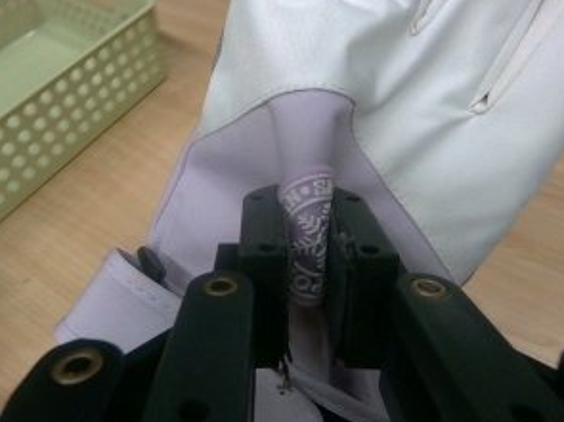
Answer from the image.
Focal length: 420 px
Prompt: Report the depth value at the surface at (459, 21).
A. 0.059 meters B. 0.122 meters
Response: B.

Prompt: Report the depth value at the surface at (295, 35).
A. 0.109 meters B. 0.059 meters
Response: A.

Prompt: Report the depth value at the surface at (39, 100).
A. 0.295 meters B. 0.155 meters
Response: A.

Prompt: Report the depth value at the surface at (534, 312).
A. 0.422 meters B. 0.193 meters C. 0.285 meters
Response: C.

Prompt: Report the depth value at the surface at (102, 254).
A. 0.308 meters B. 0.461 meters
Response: A.

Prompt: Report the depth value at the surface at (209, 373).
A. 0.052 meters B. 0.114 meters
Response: A.

